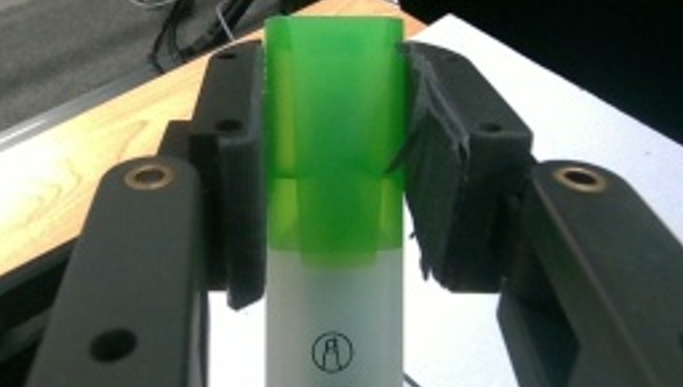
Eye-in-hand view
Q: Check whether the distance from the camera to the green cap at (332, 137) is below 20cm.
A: Yes
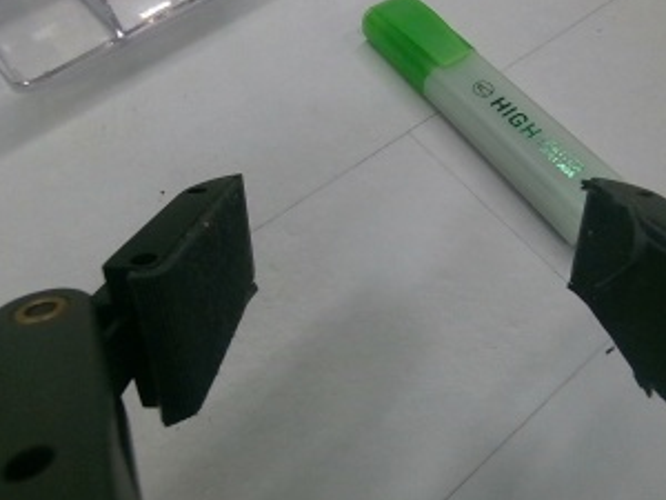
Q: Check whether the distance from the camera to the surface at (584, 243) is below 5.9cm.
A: No
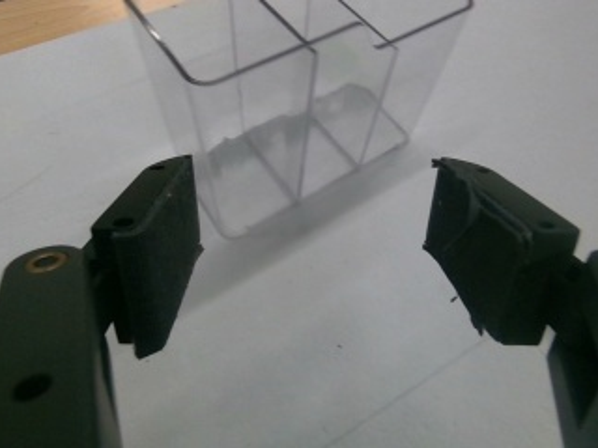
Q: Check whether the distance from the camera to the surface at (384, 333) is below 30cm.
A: Yes
